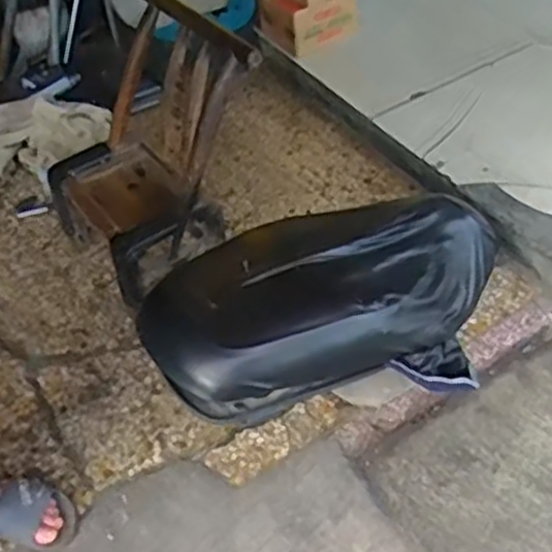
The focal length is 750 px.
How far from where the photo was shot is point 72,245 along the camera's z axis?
1899mm

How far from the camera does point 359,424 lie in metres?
1.502

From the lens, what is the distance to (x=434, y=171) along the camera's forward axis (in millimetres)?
1887

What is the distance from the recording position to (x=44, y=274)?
183.9cm

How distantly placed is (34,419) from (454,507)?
0.848 meters

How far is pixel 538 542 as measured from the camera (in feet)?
4.450

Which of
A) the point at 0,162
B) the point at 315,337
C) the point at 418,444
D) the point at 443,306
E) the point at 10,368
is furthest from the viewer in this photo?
the point at 0,162

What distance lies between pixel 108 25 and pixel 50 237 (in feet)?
3.063

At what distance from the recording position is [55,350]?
5.491 ft

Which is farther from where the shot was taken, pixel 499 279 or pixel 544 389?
pixel 499 279

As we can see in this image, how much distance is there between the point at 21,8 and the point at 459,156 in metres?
1.529

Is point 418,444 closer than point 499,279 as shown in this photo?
Yes

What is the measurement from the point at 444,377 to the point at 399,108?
98.7cm

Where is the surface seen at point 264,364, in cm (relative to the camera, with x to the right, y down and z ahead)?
(-1.7, 13.3, 113.9)

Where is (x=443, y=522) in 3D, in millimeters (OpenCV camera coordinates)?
(307, 451, 1388)

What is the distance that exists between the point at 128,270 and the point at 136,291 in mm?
64

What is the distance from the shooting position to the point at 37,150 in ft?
6.646

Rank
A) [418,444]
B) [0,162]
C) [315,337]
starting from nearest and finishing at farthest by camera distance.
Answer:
1. [315,337]
2. [418,444]
3. [0,162]

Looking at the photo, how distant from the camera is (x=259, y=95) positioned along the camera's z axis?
7.568 ft

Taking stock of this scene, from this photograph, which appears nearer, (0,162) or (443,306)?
(443,306)

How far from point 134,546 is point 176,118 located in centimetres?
86.6

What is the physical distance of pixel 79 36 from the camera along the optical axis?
254.3 centimetres

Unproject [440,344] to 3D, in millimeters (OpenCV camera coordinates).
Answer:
(283, 117, 1287)
